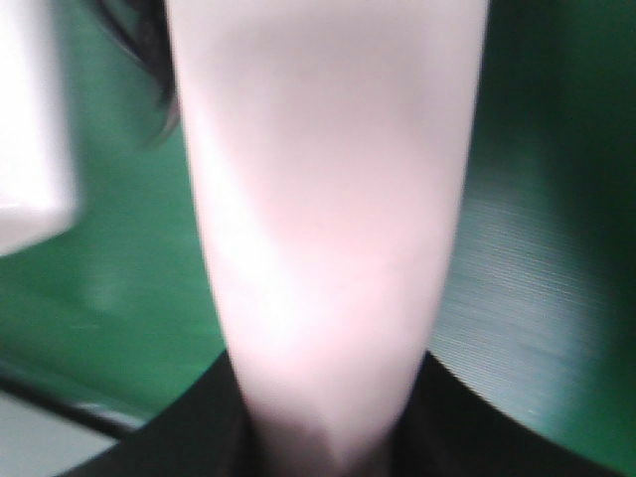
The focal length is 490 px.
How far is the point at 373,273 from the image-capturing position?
0.259 ft

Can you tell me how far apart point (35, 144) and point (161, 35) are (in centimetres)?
7.0

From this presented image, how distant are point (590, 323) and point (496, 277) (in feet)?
0.114

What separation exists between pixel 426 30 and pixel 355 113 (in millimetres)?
15

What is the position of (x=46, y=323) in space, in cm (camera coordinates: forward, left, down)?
(27.2, 15.0, 5.6)

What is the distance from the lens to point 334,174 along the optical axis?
0.073 meters

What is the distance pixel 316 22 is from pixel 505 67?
0.072m

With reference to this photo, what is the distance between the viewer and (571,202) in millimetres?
134

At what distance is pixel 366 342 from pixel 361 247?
1.7cm

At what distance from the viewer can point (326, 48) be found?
0.225 feet

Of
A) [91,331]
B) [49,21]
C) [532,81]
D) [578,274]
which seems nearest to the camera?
[532,81]

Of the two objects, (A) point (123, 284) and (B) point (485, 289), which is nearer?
(B) point (485, 289)

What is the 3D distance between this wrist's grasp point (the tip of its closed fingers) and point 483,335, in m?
0.069

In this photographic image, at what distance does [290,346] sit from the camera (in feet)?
0.268

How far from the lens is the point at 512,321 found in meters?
0.158

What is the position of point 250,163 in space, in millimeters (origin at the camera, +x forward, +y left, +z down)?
(75, 10, -9)

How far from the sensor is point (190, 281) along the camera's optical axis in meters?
0.202

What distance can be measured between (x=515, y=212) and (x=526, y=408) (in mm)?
78

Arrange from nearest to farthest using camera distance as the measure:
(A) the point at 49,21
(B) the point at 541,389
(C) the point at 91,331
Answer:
(B) the point at 541,389
(A) the point at 49,21
(C) the point at 91,331

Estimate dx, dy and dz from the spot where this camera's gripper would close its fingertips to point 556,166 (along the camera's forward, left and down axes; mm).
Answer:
(10, -63, -45)

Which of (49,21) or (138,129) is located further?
(49,21)

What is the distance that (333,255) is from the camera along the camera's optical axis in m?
0.077

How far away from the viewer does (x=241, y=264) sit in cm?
8.2

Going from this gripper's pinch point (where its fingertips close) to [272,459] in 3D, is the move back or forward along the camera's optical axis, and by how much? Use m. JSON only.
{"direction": "back", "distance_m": 0.034}

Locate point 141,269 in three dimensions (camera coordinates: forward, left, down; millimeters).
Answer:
(184, 66, 18)

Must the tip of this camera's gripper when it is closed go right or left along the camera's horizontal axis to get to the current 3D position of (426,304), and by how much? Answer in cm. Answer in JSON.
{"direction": "right", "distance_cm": 1.9}

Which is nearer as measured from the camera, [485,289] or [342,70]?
[342,70]
